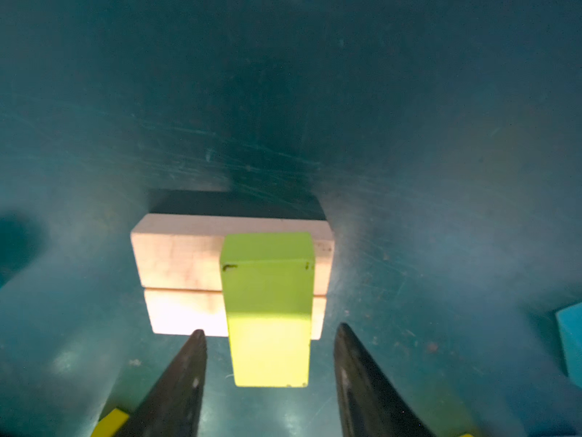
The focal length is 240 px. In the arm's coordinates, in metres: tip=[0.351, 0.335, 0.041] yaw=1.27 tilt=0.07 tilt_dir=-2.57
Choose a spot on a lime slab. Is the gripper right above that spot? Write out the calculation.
Lime slab: pixel (267, 295)
Going straight down, the gripper lands at: (261, 340)
Gap right in the picture ≈ 0.002 m
Gap up in the picture ≈ 0.027 m
Picture right, in the arm's axes = (cos(yaw), sin(yaw)) = (cos(1.27), sin(1.27)) = (0.296, 0.955)
Picture up, in the arm's axes = (-sin(yaw), cos(yaw)) = (-0.955, 0.296)
Move = gap right × picture right + gap up × picture up = 0.002 × (0.296, 0.955) + 0.027 × (-0.955, 0.296) = (-0.025, 0.010) m
Target = tip + move = (0.351, 0.335) + (-0.025, 0.010) = (0.326, 0.345) m
Length of the move = √((-0.025)² + 0.010²) = 0.027 m
Lined up (within 0.02 m)? 0.027 ≥ 0.02, so no
